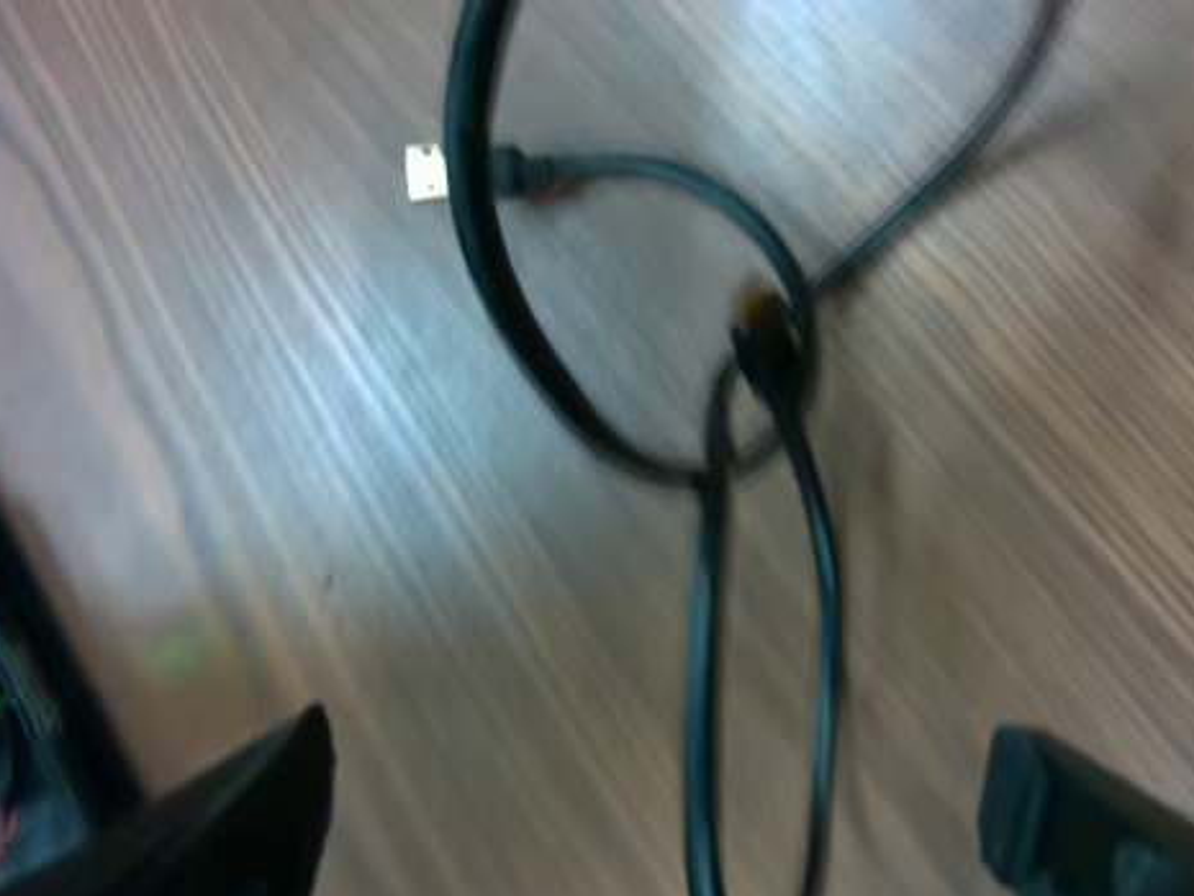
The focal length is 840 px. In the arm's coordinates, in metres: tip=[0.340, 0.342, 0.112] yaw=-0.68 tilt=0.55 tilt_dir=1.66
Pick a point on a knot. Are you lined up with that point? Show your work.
Knot: at (769, 345)
Spot straight below the gripper: (866, 578)
Offset right in the image ≈ -0.024 m
Offset up in the image ≈ 0.059 m
Image right, in the arm's axes = (cos(yaw), sin(yaw)) = (cos(-0.68), sin(-0.68)) = (0.778, -0.629)
Image up, in the arm's axes = (-sin(yaw), cos(yaw)) = (0.629, 0.778)
Move = offset right × image right + offset up × image up = -0.024 × (0.778, -0.629) + 0.059 × (0.629, 0.778) = (0.018, 0.061) m
Goal = tip + move = (0.340, 0.342) + (0.018, 0.061) = (0.358, 0.403) m
Distance to move = √(0.018² + 0.061²) = 0.064 m
Lined up (within 0.02 m)? 0.064 ≥ 0.02, so no
